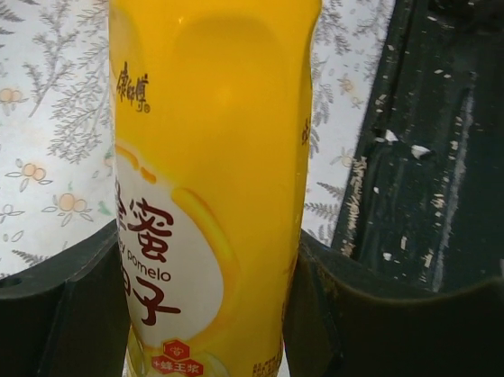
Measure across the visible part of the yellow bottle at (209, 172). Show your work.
Physical span ≈ 4.5 cm
Edges: (117, 172), (306, 172)
Span in the image = 306 - 117 = 189 px
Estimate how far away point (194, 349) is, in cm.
9.1
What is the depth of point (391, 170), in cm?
28.8
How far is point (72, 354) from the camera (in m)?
0.07
